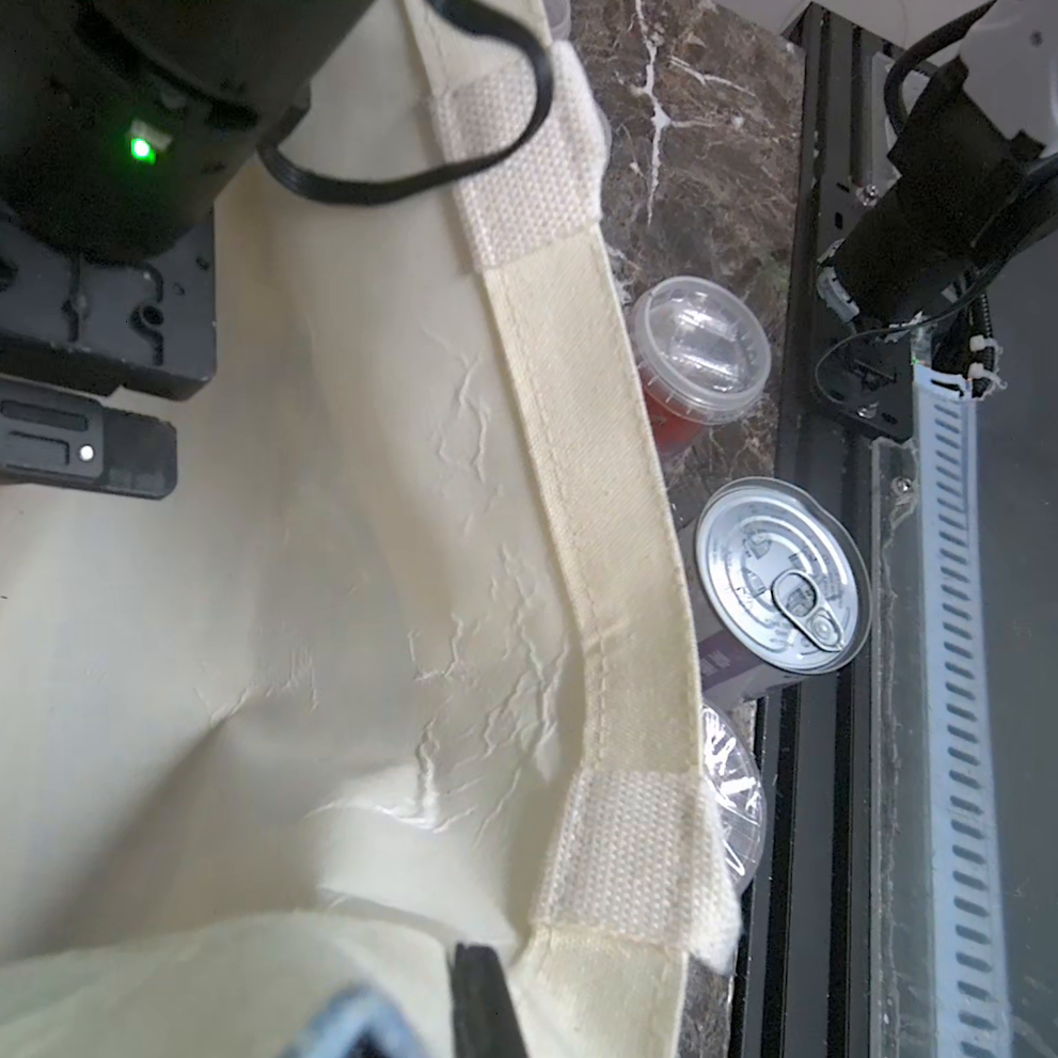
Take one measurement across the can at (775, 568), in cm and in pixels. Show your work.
Physical size ≈ 7.6 cm
Edges: (763, 478), (792, 681)
Apparent size = √((792 − 763)² + (681 − 478)²) = 205 px
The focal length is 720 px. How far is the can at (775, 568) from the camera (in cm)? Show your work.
Distance = focal length × physical size / apparent size = 720 × 7.6 / 205 = 26.7 cm
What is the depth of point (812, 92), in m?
0.556
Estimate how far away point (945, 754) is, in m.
0.355
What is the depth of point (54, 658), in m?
0.260
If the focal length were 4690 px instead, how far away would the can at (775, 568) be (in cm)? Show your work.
Distance = focal length × physical size / apparent size = 4690 × 7.6 / 205 = 173.9 cm
